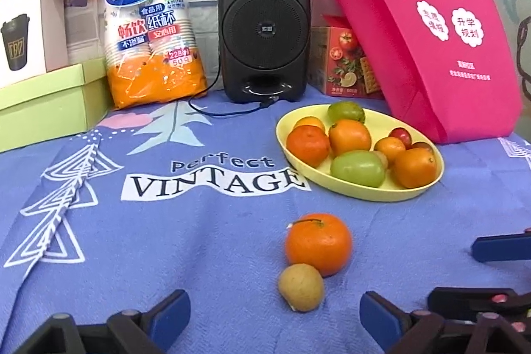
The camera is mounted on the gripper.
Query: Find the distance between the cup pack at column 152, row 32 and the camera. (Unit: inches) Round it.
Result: 15
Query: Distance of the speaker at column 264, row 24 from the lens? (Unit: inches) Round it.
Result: 14
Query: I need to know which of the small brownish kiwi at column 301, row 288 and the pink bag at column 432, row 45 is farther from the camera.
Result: pink bag
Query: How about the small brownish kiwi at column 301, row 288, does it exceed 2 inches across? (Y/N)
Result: N
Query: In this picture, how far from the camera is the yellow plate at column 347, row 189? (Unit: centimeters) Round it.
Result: 26
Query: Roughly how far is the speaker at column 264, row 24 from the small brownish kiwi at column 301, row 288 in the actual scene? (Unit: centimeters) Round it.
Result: 36
